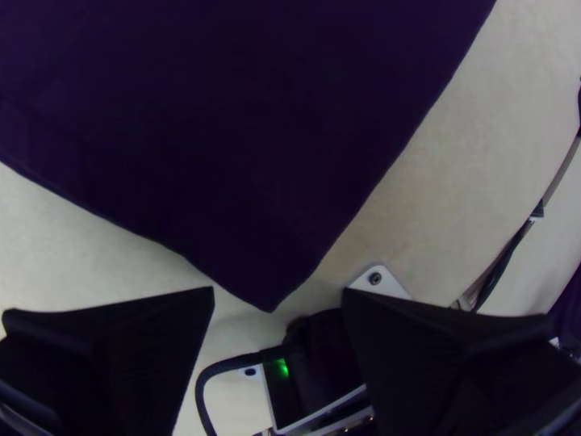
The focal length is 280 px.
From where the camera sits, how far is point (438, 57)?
10.0 centimetres

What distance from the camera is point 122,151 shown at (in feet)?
0.29

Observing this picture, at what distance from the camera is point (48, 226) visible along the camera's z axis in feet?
0.30

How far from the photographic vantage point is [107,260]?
0.11 meters

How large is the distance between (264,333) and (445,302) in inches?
5.65

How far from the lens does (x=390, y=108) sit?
107 mm

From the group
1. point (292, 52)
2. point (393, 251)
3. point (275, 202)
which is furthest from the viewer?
point (393, 251)

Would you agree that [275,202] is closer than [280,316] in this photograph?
Yes

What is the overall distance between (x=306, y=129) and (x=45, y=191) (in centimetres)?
11.4

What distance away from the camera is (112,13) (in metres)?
0.06

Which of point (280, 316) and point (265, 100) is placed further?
point (280, 316)

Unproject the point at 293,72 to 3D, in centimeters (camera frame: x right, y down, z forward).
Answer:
(0.2, -5.3, 9.1)

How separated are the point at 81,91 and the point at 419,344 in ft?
0.44

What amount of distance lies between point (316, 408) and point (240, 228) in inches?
3.59

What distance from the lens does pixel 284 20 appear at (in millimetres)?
80

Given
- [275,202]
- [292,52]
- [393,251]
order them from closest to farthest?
[292,52], [275,202], [393,251]

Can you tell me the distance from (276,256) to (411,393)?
82mm

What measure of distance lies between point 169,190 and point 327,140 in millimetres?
65

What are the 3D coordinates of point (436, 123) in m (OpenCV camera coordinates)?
(0.071, -0.045, 0.115)

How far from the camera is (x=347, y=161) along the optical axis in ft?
0.37

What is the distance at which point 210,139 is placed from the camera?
0.10 meters

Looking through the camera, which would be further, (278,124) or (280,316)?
(280,316)

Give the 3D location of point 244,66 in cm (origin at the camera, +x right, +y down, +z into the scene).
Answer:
(-1.5, -5.3, 8.6)
